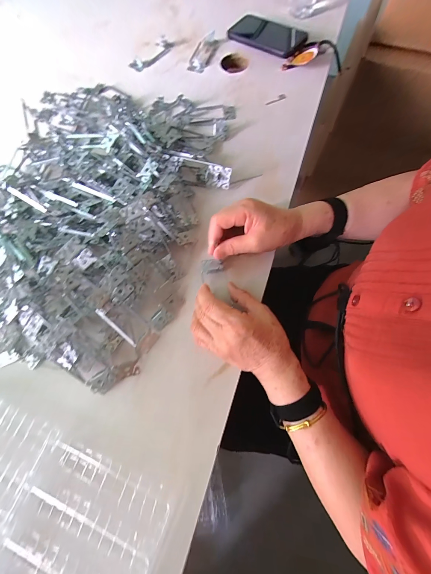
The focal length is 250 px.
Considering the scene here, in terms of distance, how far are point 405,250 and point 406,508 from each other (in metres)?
0.23

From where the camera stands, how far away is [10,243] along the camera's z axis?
0.37m

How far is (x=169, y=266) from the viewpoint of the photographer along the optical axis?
14.74 inches

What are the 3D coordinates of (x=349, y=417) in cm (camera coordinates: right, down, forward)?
(18.5, 17.9, 33.9)

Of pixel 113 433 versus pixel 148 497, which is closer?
pixel 148 497

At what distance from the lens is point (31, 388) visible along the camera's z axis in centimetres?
34.2

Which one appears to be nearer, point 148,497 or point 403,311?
point 403,311

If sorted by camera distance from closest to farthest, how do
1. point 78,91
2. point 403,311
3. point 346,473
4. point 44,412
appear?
point 403,311 < point 346,473 < point 44,412 < point 78,91

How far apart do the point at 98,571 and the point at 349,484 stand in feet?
0.97

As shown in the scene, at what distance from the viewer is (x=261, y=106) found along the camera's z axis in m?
0.48

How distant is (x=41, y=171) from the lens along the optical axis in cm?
42.4

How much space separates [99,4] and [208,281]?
0.67 m

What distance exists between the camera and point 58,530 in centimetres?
29.1

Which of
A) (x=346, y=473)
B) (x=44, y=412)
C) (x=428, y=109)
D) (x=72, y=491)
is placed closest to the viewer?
(x=346, y=473)

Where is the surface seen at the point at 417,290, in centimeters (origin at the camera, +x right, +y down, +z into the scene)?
(17.8, 0.3, 21.7)

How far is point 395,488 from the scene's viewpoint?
8.76 inches

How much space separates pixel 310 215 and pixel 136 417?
36.4 cm

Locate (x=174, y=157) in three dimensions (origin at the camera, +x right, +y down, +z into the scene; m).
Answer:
(-0.070, -0.220, 0.417)

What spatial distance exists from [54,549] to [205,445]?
202 millimetres

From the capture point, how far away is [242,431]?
1.664ft

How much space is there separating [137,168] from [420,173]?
440 millimetres

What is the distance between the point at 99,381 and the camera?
0.33 metres

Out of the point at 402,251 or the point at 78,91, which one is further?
the point at 78,91
